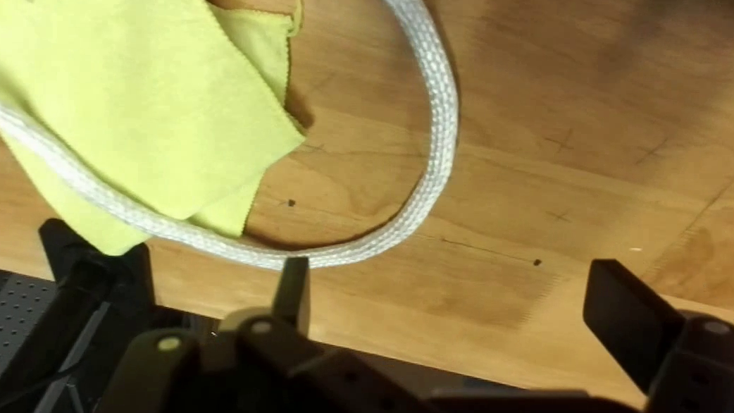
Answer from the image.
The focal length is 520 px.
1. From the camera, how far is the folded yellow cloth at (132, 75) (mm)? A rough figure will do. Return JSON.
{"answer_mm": 238}
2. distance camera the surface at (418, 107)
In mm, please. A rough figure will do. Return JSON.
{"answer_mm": 261}
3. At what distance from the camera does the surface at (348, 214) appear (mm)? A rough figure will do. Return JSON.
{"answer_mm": 318}
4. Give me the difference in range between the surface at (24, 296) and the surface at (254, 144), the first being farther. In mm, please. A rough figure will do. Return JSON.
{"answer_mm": 757}
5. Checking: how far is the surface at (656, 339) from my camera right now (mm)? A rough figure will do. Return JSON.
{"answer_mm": 127}
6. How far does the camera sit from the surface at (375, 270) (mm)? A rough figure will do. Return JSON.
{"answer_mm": 352}
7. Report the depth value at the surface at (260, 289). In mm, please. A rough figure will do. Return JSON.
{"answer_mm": 388}
